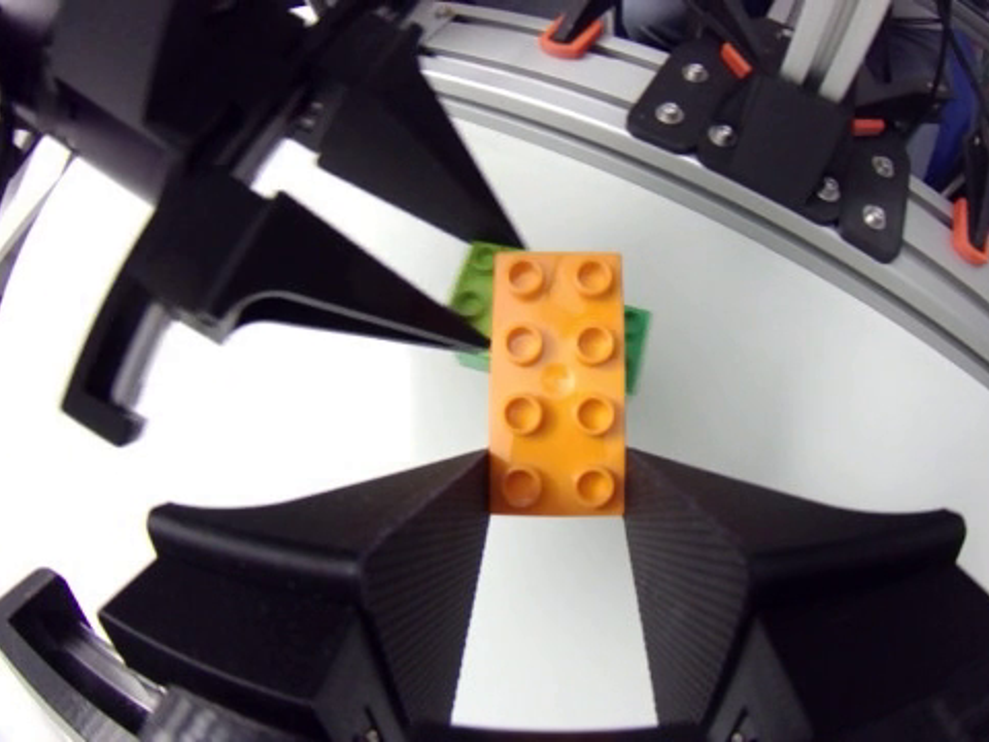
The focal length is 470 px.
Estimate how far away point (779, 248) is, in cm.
23.3
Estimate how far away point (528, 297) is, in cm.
11.7
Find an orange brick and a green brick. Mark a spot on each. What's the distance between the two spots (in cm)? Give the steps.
Orange brick: at (559, 310), depth ≈ 11.7 cm
Green brick: at (472, 297), depth ≈ 14.2 cm
Difference across the image ≈ 2.7 cm
Depth difference = 14.2 - 11.7 = 2.5 cm
Distance = √(difference across the image² + depth difference²) = √(2.7² + 2.5²) = 3.7 cm
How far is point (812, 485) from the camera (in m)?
0.20
